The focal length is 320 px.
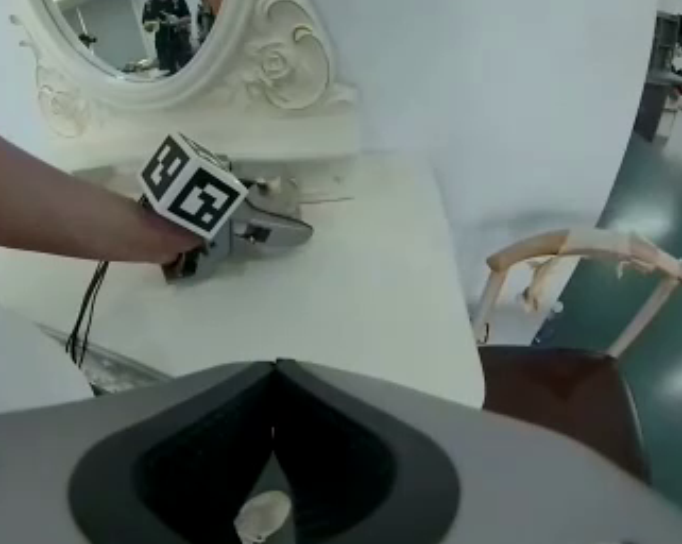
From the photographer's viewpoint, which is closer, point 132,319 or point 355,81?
point 132,319

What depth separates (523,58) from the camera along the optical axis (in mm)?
435

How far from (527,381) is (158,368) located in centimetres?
72.7

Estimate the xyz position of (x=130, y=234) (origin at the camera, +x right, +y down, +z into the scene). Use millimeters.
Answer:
(-202, -31, 267)

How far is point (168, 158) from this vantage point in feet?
0.831

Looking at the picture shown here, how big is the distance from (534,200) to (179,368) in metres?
0.700

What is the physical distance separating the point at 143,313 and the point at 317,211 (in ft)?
0.942

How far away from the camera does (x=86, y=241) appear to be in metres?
0.238

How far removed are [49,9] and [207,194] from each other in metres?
0.632

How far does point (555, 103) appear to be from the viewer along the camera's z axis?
0.484 m

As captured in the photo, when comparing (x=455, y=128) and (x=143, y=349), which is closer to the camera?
(x=143, y=349)

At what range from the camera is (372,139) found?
559 mm

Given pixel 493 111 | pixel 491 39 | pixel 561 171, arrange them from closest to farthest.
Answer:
pixel 491 39, pixel 493 111, pixel 561 171

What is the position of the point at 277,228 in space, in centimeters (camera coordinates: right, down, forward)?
(-7.2, -4.9, 35.7)

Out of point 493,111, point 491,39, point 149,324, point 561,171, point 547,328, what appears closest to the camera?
point 149,324

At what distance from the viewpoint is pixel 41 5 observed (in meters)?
0.319

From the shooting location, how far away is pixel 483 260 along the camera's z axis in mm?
761

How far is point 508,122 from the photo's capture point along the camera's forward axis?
1.698 ft

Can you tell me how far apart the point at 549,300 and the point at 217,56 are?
107.7 cm

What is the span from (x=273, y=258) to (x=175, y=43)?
431 millimetres

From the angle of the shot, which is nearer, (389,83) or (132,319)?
(132,319)

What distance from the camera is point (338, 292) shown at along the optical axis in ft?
1.246

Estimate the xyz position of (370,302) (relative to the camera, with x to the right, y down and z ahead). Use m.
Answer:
(0.033, 0.035, 0.368)
